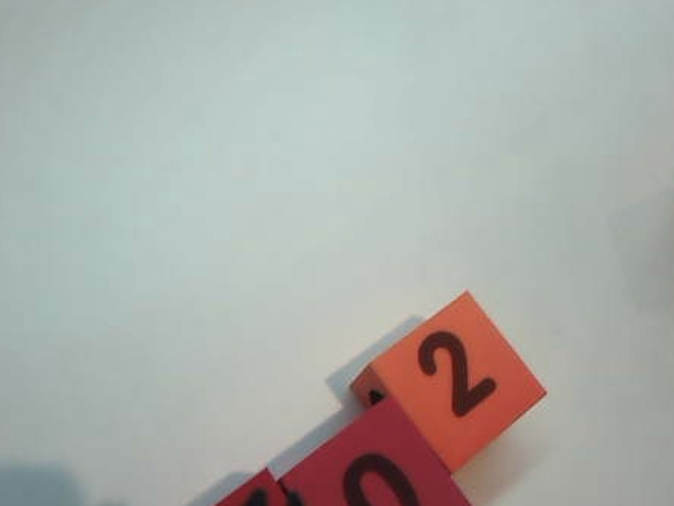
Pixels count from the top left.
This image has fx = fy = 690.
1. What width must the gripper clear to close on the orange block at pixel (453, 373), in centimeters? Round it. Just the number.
5
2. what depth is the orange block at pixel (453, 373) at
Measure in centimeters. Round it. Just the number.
26
